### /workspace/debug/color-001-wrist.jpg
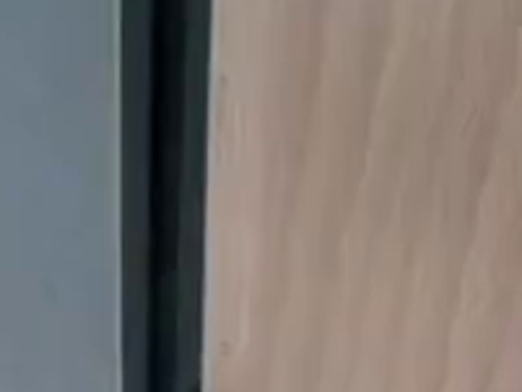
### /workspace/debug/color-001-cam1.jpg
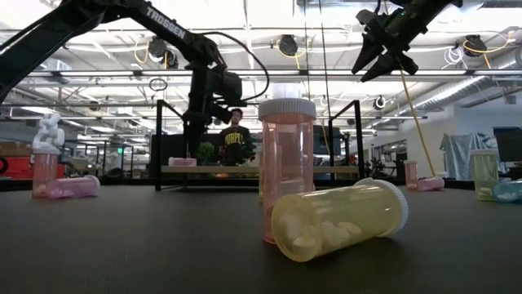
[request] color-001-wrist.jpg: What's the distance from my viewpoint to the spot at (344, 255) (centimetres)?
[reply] 13.3 centimeters
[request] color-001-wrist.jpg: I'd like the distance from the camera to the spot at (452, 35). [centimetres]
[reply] 11.7 centimeters
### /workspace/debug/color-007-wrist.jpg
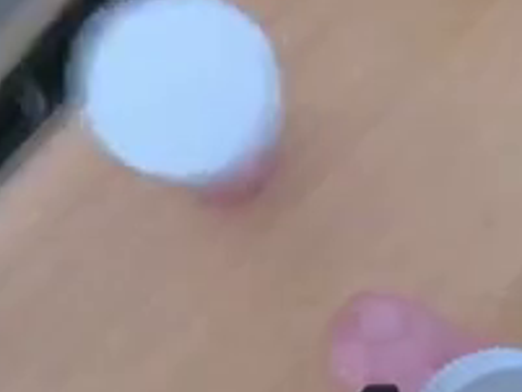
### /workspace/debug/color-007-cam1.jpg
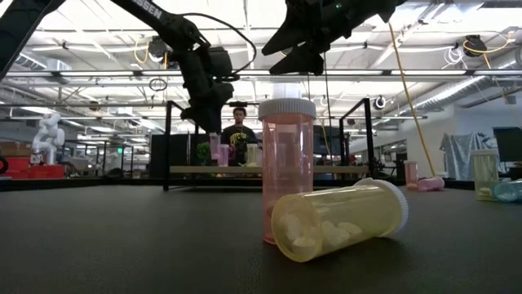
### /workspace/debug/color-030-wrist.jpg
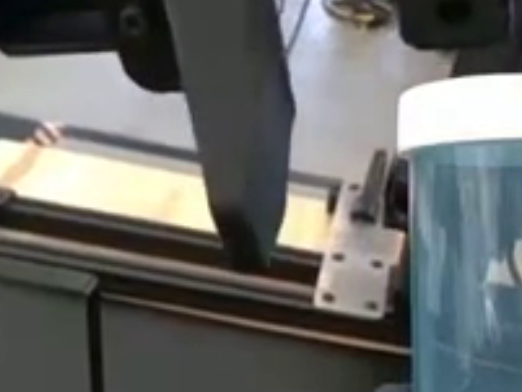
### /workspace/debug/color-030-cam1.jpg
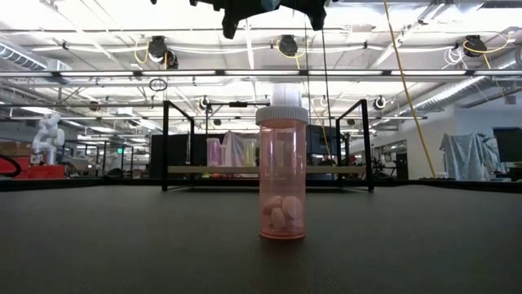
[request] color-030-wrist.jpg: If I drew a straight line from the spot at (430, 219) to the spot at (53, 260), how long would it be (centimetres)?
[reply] 55.9 centimeters
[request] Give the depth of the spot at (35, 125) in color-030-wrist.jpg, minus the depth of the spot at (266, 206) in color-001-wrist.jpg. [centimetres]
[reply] 258.4 centimeters
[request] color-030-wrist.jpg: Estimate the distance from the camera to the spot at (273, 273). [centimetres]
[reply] 64.4 centimeters
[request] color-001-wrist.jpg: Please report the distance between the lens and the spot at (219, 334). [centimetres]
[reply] 14.5 centimeters
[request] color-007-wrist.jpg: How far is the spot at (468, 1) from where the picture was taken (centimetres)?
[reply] 16.5 centimeters
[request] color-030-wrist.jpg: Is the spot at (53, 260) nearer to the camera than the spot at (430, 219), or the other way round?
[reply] the spot at (430, 219)
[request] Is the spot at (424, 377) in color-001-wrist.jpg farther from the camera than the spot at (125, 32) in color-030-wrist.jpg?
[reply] nope
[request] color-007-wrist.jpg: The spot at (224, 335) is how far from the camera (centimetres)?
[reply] 16.1 centimeters
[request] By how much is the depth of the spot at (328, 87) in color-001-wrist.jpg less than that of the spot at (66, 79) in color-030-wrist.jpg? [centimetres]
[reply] 290.4 centimeters
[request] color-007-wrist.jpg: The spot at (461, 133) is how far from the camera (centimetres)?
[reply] 16.4 centimeters
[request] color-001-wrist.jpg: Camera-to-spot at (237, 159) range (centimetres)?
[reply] 13.3 centimeters
